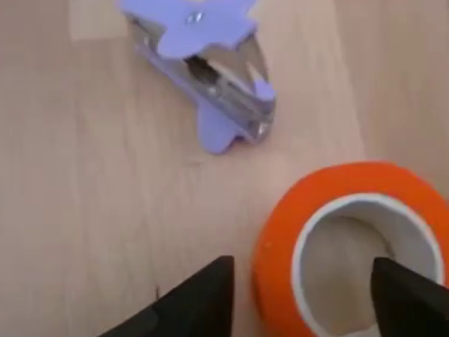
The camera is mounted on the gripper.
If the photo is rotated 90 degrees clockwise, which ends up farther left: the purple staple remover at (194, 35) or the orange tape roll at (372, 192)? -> The orange tape roll.
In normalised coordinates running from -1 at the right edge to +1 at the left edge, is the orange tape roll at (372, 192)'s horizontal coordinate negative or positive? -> Negative.
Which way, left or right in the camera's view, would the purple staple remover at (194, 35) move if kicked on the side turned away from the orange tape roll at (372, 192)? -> Right.
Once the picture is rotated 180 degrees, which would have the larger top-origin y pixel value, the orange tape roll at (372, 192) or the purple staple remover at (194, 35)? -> The purple staple remover.
